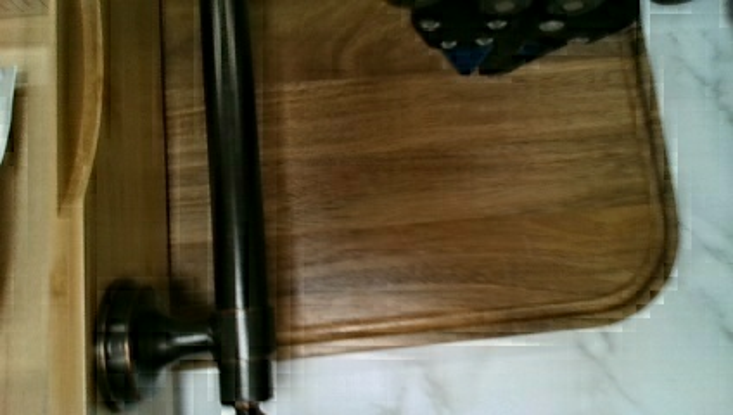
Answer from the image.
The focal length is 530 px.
**Depth estimate for the dark walnut tray located at (450, 199), please.
1) 1.175 m
2) 0.147 m
3) 0.294 m
4) 0.588 m**
3) 0.294 m

**What distance separates the handle located at (234, 173) from the camera?
1) 0.223 m
2) 0.104 m**
1) 0.223 m

**camera-to-spot at (675, 47) minus camera-to-spot at (52, 57)?
1) 0.064 m
2) 0.122 m**
2) 0.122 m

**Quick one: depth of the spot at (341, 175)?
1) 0.922 m
2) 0.521 m
3) 0.294 m
4) 0.166 m**
3) 0.294 m

